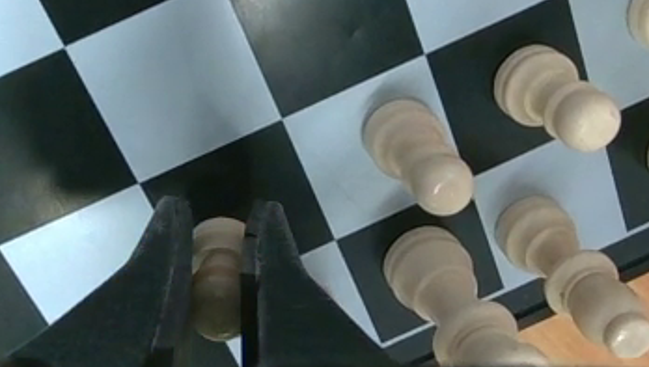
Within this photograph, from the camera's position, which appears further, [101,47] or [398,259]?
[398,259]

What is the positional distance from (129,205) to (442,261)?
66 mm

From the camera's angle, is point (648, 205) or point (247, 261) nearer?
point (247, 261)

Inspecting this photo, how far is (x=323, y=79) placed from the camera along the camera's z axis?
15.9cm

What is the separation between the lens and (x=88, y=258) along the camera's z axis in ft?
0.539

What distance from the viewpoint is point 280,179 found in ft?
0.547

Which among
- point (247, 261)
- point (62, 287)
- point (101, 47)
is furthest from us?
point (62, 287)

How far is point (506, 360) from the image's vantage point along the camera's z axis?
0.149m

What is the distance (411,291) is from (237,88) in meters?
0.057

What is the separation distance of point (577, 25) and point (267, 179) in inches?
2.80

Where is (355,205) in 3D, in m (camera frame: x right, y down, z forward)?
(0.006, 0.005, 0.174)

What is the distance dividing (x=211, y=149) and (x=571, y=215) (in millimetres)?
84

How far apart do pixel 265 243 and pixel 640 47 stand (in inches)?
3.97

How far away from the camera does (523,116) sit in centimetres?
16.3

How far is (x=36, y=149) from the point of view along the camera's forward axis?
15.2cm

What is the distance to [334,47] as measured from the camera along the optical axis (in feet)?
0.513

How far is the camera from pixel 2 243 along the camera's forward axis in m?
0.159

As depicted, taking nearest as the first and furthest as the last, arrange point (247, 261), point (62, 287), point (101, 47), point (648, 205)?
point (247, 261) < point (101, 47) < point (62, 287) < point (648, 205)

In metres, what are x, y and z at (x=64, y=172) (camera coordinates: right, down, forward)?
(-0.051, -0.002, 0.155)

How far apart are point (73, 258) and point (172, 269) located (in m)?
0.066

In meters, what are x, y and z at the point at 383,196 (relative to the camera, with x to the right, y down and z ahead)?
(0.012, 0.003, 0.174)

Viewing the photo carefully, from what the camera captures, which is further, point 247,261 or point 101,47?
point 101,47

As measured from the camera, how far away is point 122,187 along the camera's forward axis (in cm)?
15.9
